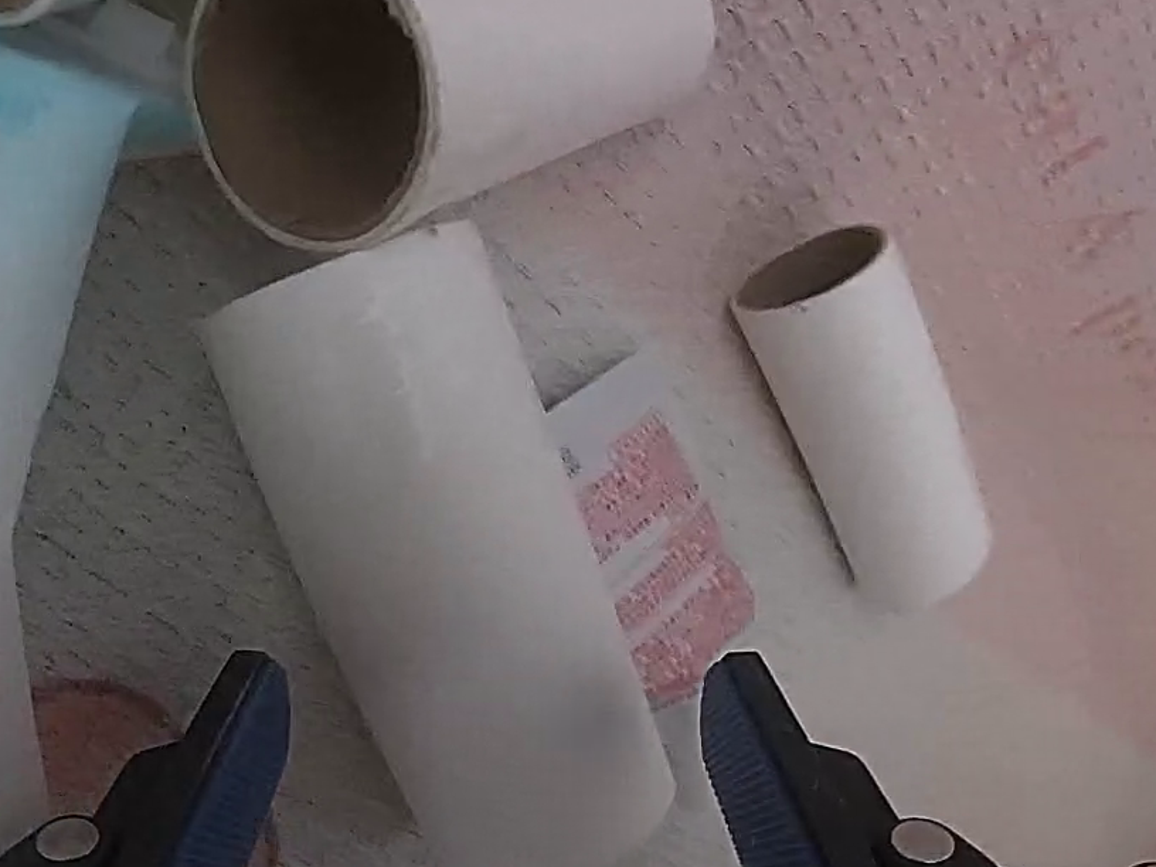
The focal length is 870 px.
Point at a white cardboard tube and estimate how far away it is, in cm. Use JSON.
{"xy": [371, 377], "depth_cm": 11.1}
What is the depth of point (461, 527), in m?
0.115
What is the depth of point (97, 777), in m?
0.114
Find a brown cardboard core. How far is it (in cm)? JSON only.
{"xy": [309, 12], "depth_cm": 10.2}
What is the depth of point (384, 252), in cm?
11.0
